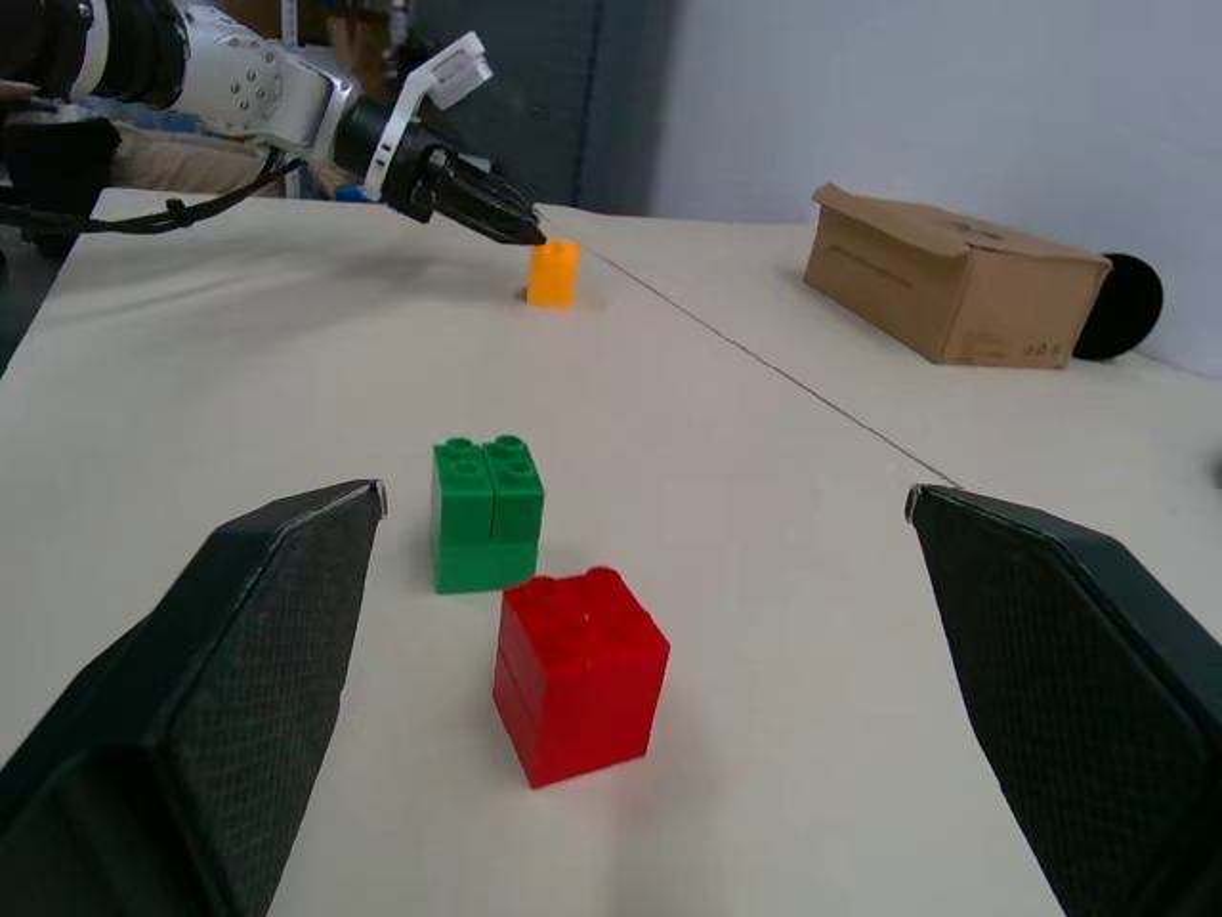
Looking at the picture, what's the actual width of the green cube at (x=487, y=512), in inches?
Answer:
1.3
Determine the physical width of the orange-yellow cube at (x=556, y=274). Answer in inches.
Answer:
1.2
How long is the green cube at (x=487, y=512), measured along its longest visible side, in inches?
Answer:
1.9
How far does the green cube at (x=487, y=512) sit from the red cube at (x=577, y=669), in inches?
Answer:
2.9
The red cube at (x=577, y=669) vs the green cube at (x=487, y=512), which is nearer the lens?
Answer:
red cube
